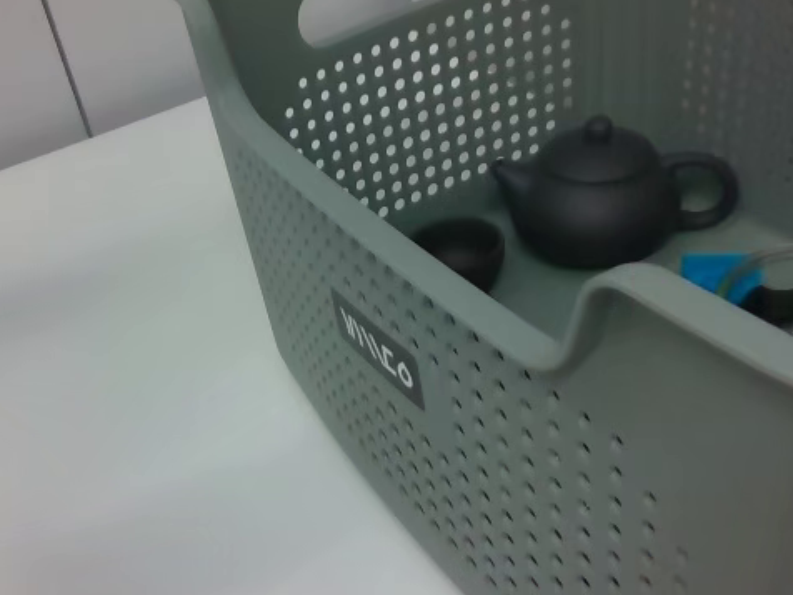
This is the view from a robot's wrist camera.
Splitting the image with a vertical line between the small dark teacup at (x=458, y=249) and the dark teapot at (x=605, y=192), is the small dark teacup at (x=458, y=249) in the right or left part?
(A) right (B) left
B
If the image were spun a whole turn in its own plane, would the small dark teacup at (x=458, y=249) lie to the left or right of the dark teapot at (x=605, y=192)?
(A) left (B) right
A
